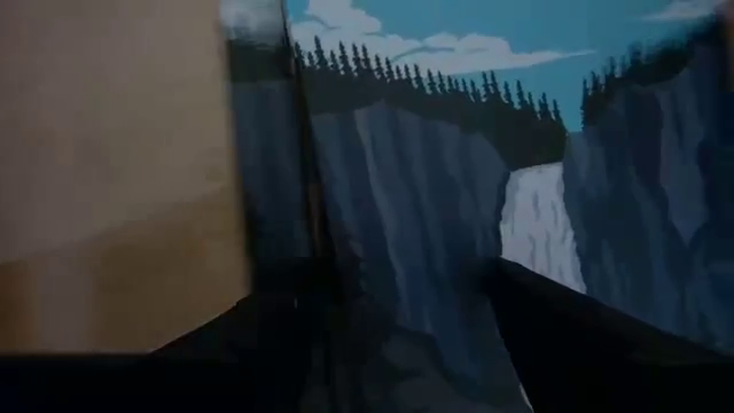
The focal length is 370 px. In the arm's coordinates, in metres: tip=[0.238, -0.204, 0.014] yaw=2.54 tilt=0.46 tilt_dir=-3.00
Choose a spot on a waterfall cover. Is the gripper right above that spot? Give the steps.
Waterfall cover: at (460, 196)
Going straight down, the gripper lands at: (400, 273)
Offset right in the picture ≈ 0.019 m
Offset up in the picture ≈ 0.023 m
Picture right, in the arm's axes = (cos(yaw), sin(yaw)) = (cos(2.54), sin(2.54)) = (-0.824, 0.566)
Picture up, in the arm's axes = (-sin(yaw), cos(yaw)) = (-0.566, -0.824)
Move = offset right × picture right + offset up × picture up = 0.019 × (-0.824, 0.566) + 0.023 × (-0.566, -0.824) = (-0.029, -0.008) m
Target = tip + move = (0.238, -0.204) + (-0.029, -0.008) = (0.209, -0.212) m
Length of the move = √((-0.029)² + (-0.008)²) = 0.030 m
Lined up (within 0.02 m)? 0.030 ≥ 0.02, so no
